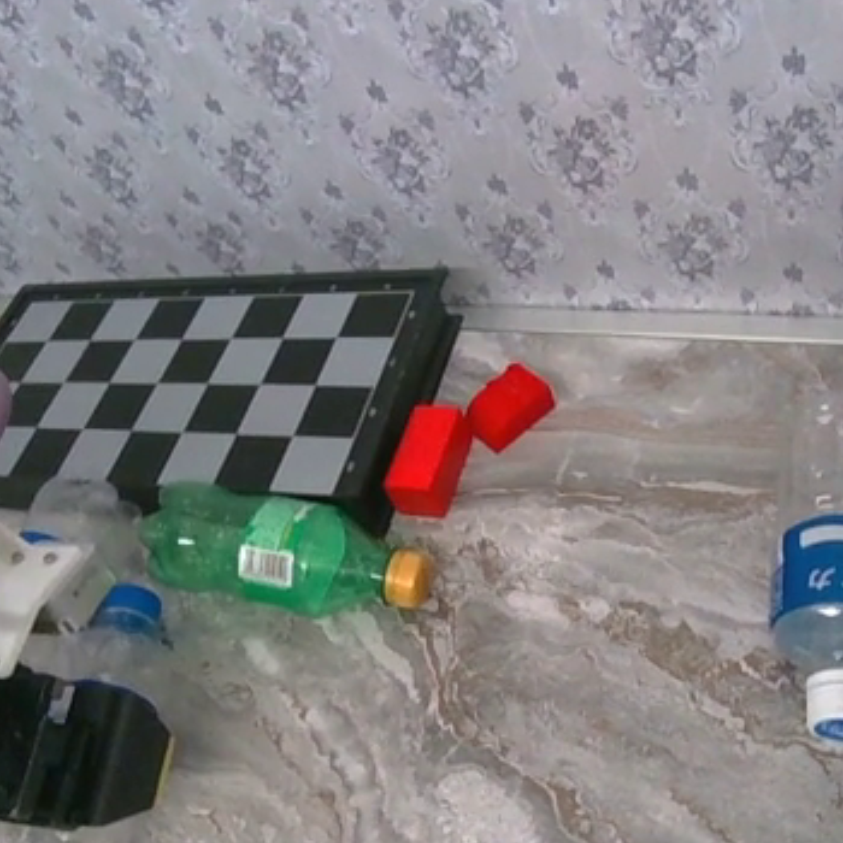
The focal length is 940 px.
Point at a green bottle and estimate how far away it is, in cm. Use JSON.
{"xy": [270, 550], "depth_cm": 48.9}
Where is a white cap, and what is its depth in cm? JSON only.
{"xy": [841, 694], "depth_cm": 38.3}
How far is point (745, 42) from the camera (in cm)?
45.4
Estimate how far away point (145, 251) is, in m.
0.724
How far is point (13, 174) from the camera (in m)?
0.694
